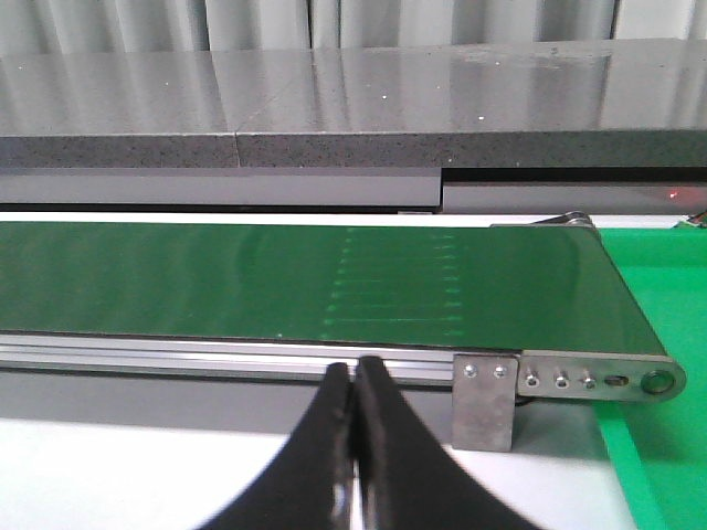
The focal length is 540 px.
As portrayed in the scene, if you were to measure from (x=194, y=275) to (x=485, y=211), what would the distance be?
319mm

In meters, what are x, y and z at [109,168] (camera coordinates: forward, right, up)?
(0.606, -0.276, 0.095)

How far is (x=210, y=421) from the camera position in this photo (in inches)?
13.50

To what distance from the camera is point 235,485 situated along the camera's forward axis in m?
0.300

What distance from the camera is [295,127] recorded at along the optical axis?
1.829 ft

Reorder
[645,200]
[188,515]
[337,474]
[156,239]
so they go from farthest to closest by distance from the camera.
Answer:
[645,200], [156,239], [188,515], [337,474]

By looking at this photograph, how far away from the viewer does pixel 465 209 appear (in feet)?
1.856

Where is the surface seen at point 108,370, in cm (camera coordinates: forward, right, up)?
(33.0, -15.1, -7.1)

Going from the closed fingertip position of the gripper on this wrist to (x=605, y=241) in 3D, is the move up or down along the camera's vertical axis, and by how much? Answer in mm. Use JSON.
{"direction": "up", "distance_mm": 42}

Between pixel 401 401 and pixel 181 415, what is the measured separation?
292mm

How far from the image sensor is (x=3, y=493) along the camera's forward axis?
0.303 metres

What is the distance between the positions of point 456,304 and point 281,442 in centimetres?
13.3

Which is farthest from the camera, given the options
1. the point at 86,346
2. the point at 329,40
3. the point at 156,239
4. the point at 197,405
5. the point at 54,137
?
the point at 329,40

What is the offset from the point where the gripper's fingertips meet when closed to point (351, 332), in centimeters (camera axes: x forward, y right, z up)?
(18.5, -0.4, -1.3)

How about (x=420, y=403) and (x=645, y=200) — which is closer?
(x=420, y=403)

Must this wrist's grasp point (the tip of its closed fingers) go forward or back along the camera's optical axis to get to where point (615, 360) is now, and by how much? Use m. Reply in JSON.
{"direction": "forward", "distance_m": 0.149}

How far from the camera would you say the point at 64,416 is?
0.354 meters

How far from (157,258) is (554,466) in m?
0.289

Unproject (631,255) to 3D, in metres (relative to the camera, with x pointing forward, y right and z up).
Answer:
(0.451, 0.226, -0.002)

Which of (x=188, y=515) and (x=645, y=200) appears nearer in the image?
(x=188, y=515)

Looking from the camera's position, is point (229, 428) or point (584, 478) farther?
point (229, 428)

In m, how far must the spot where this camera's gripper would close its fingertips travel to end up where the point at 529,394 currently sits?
0.192

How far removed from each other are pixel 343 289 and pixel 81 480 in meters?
0.184

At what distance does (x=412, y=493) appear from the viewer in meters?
0.068

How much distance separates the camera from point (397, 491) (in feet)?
0.225

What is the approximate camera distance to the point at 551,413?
12.86 inches

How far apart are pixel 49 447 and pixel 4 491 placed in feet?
0.107
